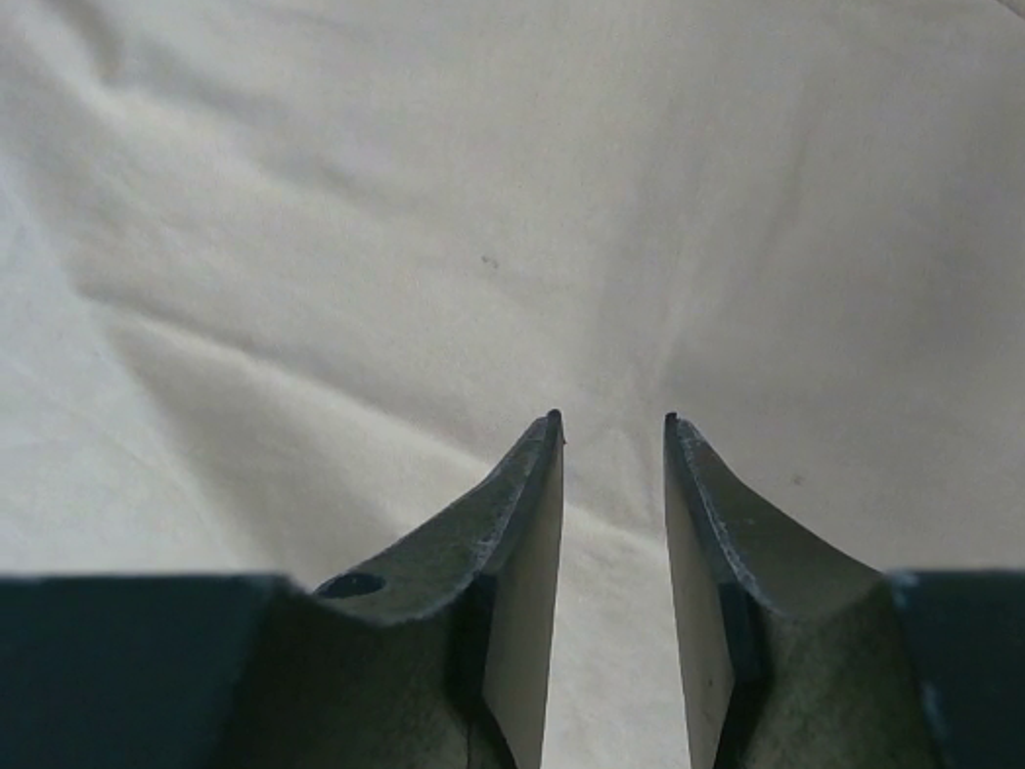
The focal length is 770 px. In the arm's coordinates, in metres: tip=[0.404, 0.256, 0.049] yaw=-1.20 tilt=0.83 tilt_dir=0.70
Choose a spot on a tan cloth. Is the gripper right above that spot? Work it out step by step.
Tan cloth: pixel (401, 157)
Spot straight below the gripper: (658, 407)
Offset right in the picture ≈ -0.067 m
Offset up in the picture ≈ 0.060 m
Picture right, in the arm's axes = (cos(yaw), sin(yaw)) = (cos(-1.20), sin(-1.20)) = (0.362, -0.932)
Picture up, in the arm's axes = (-sin(yaw), cos(yaw)) = (0.932, 0.362)
Move = offset right × picture right + offset up × picture up = -0.067 × (0.362, -0.932) + 0.060 × (0.932, 0.362) = (0.032, 0.084) m
New position = tip + move = (0.404, 0.256) + (0.032, 0.084) = (0.436, 0.340) m
Distance to move = √(0.032² + 0.084²) = 0.090 m
Lined up (within 0.02 m)? 0.090 ≥ 0.02, so no
